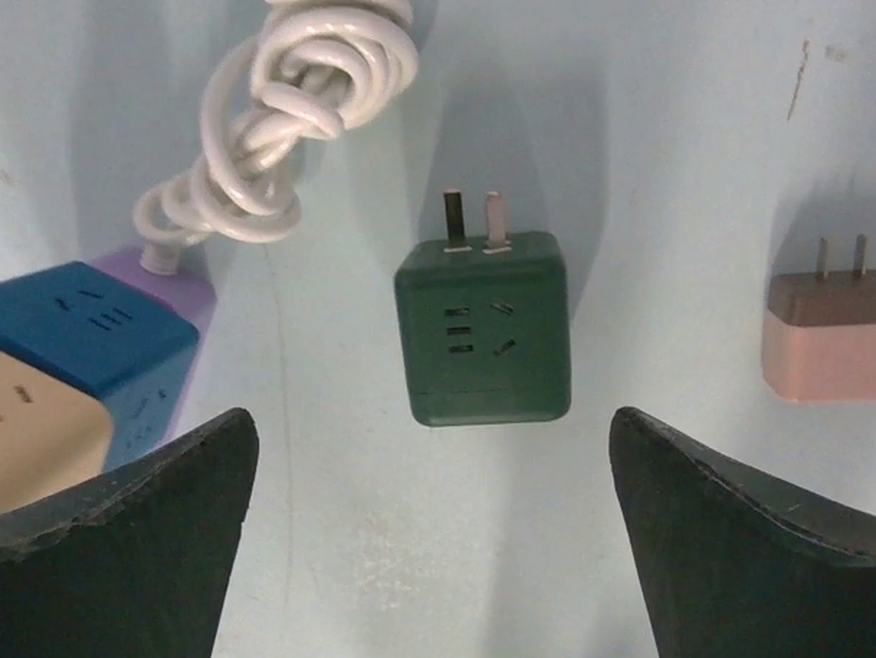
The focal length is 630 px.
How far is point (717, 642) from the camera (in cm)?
9.3
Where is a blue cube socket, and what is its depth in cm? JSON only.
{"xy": [62, 318], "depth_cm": 20.5}
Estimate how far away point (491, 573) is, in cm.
30.8
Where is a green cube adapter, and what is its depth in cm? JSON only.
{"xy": [479, 290], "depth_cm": 20.1}
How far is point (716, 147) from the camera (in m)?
0.229
